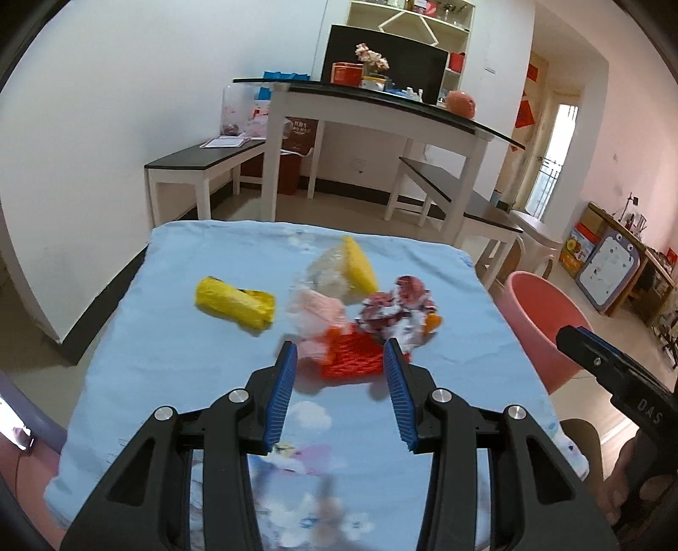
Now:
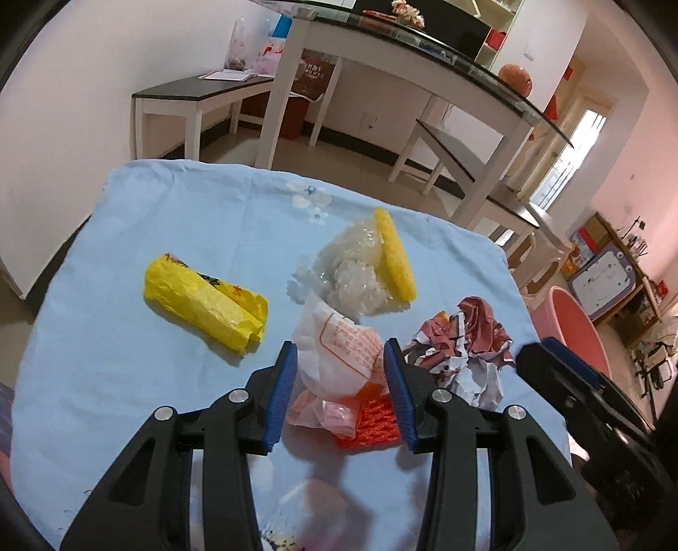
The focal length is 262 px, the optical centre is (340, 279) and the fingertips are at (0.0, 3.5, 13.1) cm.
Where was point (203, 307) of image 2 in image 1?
[236, 300]
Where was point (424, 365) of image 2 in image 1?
[369, 315]
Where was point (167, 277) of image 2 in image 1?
[211, 287]
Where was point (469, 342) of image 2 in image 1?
[403, 302]
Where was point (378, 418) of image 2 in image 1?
[347, 356]
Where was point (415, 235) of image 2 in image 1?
[381, 252]
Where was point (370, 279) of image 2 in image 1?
[337, 278]
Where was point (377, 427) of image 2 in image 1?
[346, 362]
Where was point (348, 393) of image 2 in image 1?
[320, 332]
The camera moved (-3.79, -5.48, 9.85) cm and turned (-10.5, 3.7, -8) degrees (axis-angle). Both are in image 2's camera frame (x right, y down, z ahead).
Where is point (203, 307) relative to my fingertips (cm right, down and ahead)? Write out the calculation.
Same point in image 1: (236, 300)
Lens distortion: significant, but it mostly cancels in the depth
With the camera's turn undone = (236, 300) rotated by (10.5, -3.7, 8) degrees = (216, 235)
Parallax in y = 235 - 307 = -72 px
Pixels from centre = 235 - 279 = -44 px
Depth = (focal length × move down - pixels from centre × move ahead) / parallax = (262 × (-5.48) - (-44) × 9.85) / (-72) = (-1435.76 - (-433.4)) / (-72) = -1002.36 / (-72) = 13.9 cm
Right of the camera ≈ -8.0 cm
Down from the camera ≈ 1.7 cm
Offset = (right, down, depth) - fingertips = (-8.0, 1.7, 13.9) - (0.0, 3.5, 13.1) = (-8.0, -1.8, 0.8) cm
Would closing now pinch that exact spot? no
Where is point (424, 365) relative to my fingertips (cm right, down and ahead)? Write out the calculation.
Same point in image 1: (369, 315)
Lens distortion: small
With the camera's turn undone = (369, 315) rotated by (10.5, -3.7, 8) degrees = (350, 269)
Parallax in y = 269 - 365 = -96 px
Pixels from centre = 269 - 279 = -10 px
Depth = (focal length × move down - pixels from centre × move ahead) / parallax = (262 × (-5.48) - (-10) × 9.85) / (-96) = (-1435.76 - (-98.5)) / (-96) = -1337.26 / (-96) = 13.9 cm
Right of the camera ≈ 4.9 cm
Down from the camera ≈ 5.0 cm
Offset = (right, down, depth) - fingertips = (4.9, 5.0, 13.9) - (0.0, 3.5, 13.1) = (4.9, 1.5, 0.8) cm
Would closing now pinch that exact spot? maybe
